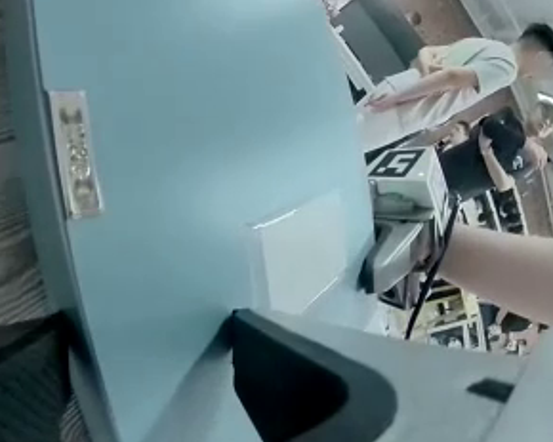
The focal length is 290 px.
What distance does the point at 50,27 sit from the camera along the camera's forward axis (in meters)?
0.05

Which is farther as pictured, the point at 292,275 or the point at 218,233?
the point at 292,275

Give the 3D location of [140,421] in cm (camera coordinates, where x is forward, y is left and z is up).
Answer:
(7.9, 3.7, -6.7)

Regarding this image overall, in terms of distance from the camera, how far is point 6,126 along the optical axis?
0.12 metres

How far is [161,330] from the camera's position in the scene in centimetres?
8.5

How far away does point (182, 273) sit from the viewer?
9.3cm

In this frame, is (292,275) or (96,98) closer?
(96,98)

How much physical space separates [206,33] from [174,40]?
18 millimetres

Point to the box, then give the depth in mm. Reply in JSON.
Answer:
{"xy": [182, 130], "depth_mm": 91}

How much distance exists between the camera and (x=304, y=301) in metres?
0.14

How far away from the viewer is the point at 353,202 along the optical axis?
184 mm

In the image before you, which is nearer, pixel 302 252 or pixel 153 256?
pixel 153 256

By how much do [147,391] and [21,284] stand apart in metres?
0.10

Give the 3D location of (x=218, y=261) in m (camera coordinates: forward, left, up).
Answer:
(0.104, 0.020, -0.015)

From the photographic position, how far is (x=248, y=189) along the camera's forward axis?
0.12 meters

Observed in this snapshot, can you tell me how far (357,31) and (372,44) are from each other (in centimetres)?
16.1

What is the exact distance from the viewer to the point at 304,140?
14.6 centimetres

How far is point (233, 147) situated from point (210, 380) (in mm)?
89
